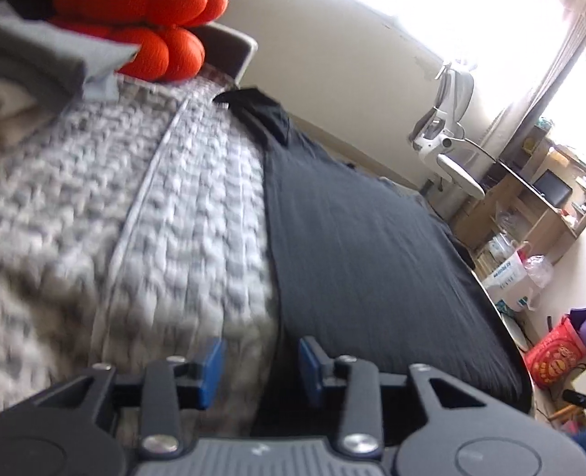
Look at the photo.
camera-to-point (393, 75) distance = 2249 mm
more remote of point (52, 274) and the black garment at (356, 240) = the black garment at (356, 240)
the orange cushion at (142, 2) depth from viewpoint = 466 mm
measured depth of point (225, 199) = 335 mm
nearer to lens (point (289, 197) / the grey-and-white patterned blanket at (37, 218)) = the grey-and-white patterned blanket at (37, 218)
point (419, 90) camera depth = 2306 mm
point (501, 31) camera distance = 2010 mm
